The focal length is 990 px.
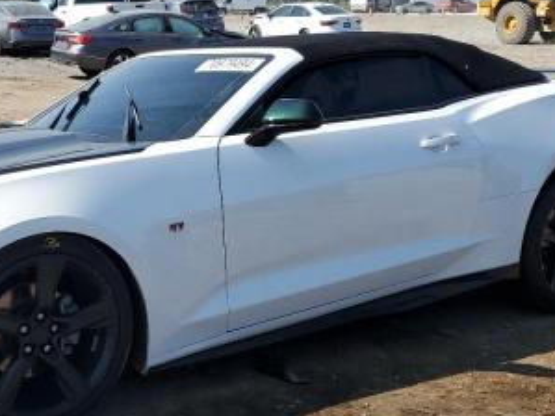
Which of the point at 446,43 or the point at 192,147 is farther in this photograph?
the point at 446,43

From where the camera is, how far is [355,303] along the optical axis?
14.8 feet

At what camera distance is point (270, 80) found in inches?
173

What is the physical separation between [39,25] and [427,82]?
21.5m

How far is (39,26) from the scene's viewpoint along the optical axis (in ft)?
82.3

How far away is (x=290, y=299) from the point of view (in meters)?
4.21

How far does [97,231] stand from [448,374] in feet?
5.98

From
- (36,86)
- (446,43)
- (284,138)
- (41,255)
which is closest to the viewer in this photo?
(41,255)

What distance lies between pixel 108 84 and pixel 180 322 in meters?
1.57

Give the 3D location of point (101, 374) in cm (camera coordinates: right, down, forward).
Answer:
(-67, 64, 372)

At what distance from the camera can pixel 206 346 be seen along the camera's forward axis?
157 inches

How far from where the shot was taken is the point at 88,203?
143 inches

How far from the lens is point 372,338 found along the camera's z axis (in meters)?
4.96

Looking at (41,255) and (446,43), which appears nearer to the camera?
(41,255)

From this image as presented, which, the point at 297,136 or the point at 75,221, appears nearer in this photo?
the point at 75,221

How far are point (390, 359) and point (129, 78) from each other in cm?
186

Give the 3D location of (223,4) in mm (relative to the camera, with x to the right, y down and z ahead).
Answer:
(-4356, -16230, 79515)

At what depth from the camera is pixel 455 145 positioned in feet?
16.0

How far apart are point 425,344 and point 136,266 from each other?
5.91 feet

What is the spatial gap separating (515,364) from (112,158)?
2.05 metres

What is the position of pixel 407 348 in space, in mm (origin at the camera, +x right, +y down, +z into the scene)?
(622, 679, 4860)

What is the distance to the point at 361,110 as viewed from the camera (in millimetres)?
4708

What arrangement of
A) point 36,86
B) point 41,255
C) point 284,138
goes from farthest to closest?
point 36,86 → point 284,138 → point 41,255
